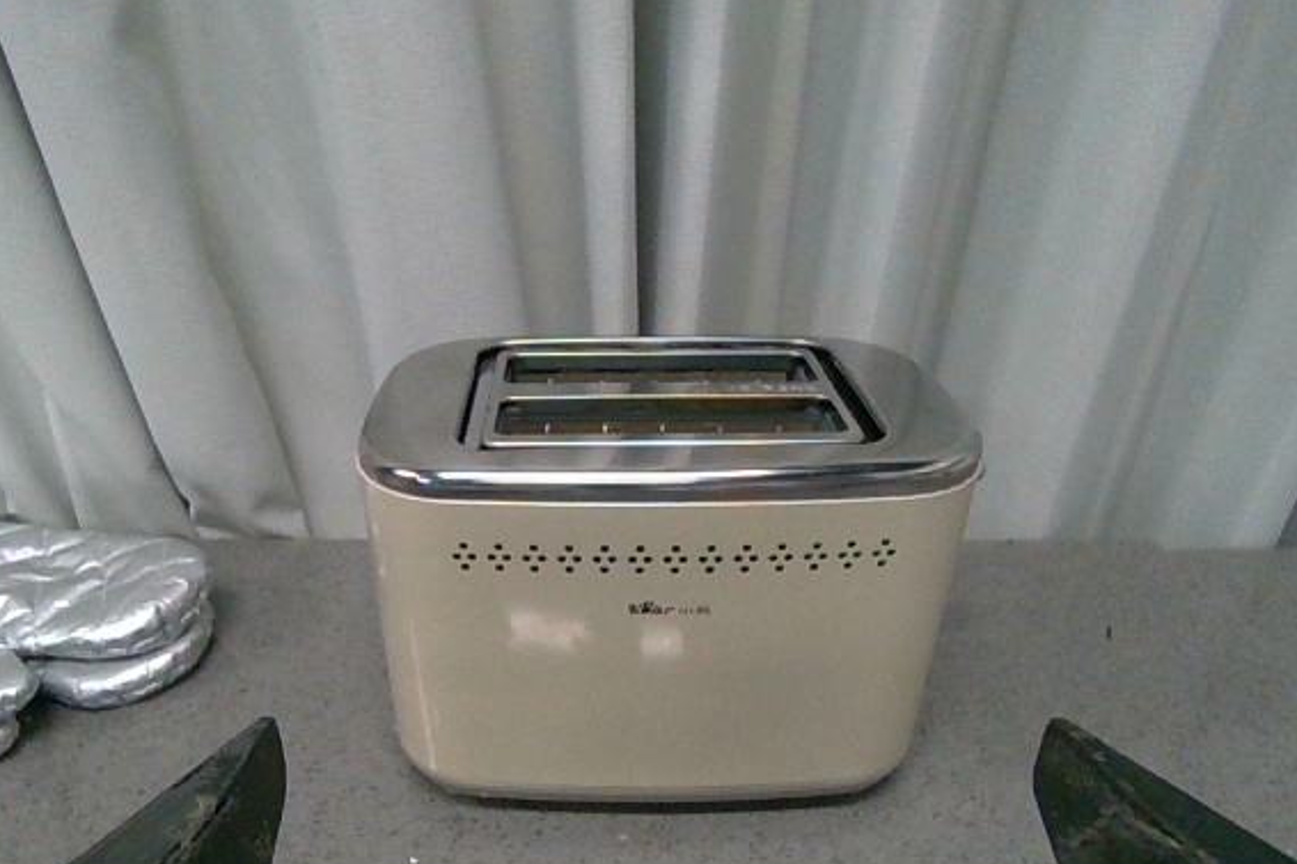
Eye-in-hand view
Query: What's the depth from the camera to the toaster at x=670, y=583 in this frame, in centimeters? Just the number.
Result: 34.9
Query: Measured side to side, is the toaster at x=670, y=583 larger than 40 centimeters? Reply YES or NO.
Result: NO
